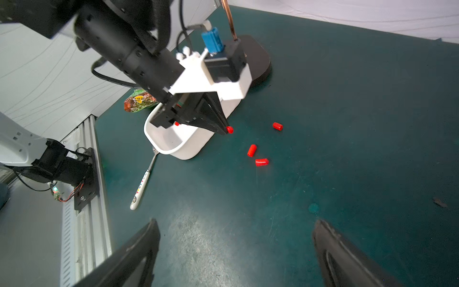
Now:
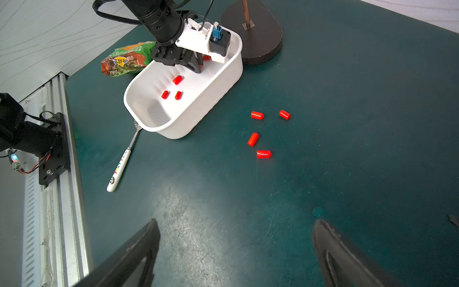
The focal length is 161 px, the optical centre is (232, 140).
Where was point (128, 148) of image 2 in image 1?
[148, 171]
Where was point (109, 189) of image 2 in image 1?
[132, 207]
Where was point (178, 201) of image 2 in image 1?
[191, 212]
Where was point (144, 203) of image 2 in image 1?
[161, 217]
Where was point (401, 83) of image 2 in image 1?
[378, 86]
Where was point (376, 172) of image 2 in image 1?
[363, 167]
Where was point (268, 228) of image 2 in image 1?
[270, 228]
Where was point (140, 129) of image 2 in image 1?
[157, 153]
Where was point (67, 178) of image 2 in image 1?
[97, 202]
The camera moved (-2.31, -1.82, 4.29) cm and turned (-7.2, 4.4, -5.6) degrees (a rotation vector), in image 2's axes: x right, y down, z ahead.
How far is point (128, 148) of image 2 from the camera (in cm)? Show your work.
In image 1: (148, 171)
Lens distortion: small
With the camera's turn undone = (148, 171) rotated by (7.2, -4.4, 5.6) degrees = (131, 142)
Shift in y = 142 - 148 = -6 px, too small to triangulate
Depth by eye: about 35.2 cm
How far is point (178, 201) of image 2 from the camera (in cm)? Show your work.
In image 1: (191, 212)
Lens distortion: small, but non-square pixels can throw off triangulation
Depth by eye: about 28.4 cm
